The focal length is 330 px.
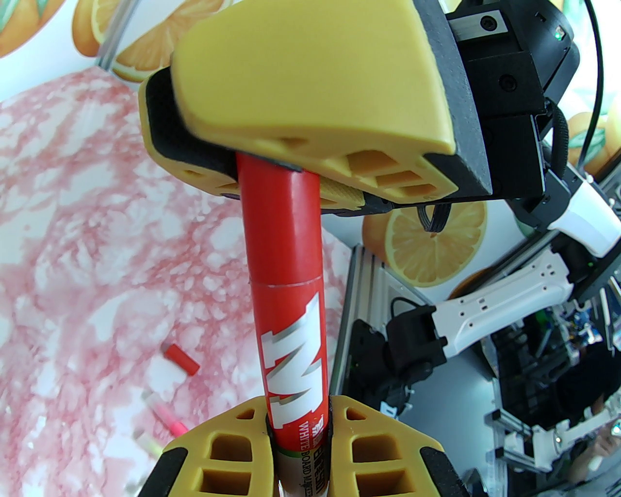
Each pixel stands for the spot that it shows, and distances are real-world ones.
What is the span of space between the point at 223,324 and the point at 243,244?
0.144 meters

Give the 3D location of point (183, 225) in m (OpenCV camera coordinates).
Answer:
(-0.163, -0.033, 0.431)

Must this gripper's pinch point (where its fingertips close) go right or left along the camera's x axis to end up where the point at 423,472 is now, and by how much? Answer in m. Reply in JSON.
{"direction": "right", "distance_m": 0.031}

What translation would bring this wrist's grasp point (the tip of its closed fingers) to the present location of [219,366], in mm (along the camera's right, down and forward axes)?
(-86, 84, 249)

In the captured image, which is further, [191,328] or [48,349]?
[191,328]

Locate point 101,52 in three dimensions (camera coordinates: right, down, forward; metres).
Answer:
(-0.440, -0.433, 0.503)

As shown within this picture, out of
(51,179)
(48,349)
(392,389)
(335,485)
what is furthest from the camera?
(392,389)

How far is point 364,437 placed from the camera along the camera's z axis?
0.068 m

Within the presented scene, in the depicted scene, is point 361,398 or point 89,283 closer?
point 89,283

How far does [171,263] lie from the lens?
385 mm

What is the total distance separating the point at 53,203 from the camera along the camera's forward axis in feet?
1.015

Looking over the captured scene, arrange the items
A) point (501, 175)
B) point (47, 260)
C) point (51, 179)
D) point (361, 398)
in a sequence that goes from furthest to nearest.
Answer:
1. point (361, 398)
2. point (51, 179)
3. point (47, 260)
4. point (501, 175)

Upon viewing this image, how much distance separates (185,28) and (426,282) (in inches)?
30.17

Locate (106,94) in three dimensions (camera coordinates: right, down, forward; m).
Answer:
(-0.373, -0.296, 0.482)

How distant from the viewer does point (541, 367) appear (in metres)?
2.399

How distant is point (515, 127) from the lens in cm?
7.3

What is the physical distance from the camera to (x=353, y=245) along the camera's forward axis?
69.5 centimetres

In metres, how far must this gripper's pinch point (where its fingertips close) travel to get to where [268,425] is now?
0.019

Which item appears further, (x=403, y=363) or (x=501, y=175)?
(x=403, y=363)

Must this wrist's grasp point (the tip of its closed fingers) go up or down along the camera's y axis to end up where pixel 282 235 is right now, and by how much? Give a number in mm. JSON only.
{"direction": "up", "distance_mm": 48}

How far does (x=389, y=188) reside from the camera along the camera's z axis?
0.064 m

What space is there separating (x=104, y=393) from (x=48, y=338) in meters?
0.078

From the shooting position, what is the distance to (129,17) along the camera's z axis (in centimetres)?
47.5

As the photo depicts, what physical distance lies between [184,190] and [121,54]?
0.415 metres

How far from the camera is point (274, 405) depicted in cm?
6.5

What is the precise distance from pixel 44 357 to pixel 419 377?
0.425 metres

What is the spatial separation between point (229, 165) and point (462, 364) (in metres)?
0.792
